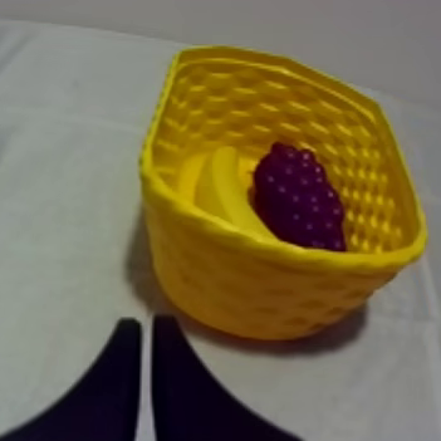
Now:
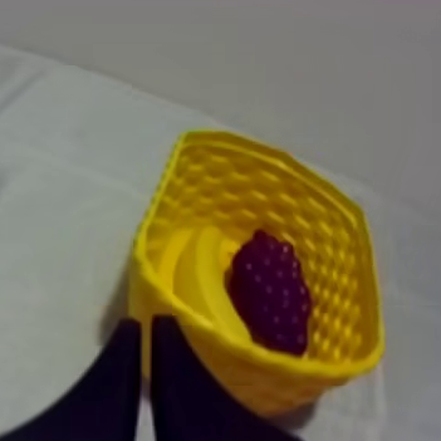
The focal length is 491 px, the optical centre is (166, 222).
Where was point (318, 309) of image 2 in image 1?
[351, 212]
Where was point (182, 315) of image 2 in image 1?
[202, 224]
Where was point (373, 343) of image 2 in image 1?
[415, 231]
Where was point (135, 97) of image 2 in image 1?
[127, 42]
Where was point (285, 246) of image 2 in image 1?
[305, 154]
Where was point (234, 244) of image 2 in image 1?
[252, 161]
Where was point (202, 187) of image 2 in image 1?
[208, 108]
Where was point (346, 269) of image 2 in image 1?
[372, 166]
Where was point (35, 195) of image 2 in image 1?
[39, 149]
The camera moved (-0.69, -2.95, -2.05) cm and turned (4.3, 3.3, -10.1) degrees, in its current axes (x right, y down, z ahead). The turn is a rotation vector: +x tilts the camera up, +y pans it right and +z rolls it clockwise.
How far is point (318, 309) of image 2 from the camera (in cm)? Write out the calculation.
In image 1: (351, 212)
Lens distortion: too large to triangulate
Estimated depth ≈ 40.3 cm
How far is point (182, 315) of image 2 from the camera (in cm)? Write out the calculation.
In image 1: (202, 224)
Lens distortion: small
Without the rotation = (202, 224) rotated by (-4.3, -3.3, 10.1) degrees = (170, 265)
Parallax in y = 265 - 315 = -50 px
Pixels from centre = 265 - 222 = 43 px
Depth = (focal length × move down - pixels from centre × move ahead) / parallax = (491 × (-2.95) - 43 × (-2.05)) / (-50) = (-1448.45 - (-88.15)) / (-50) = -1360.3 / (-50) = 27.2 cm
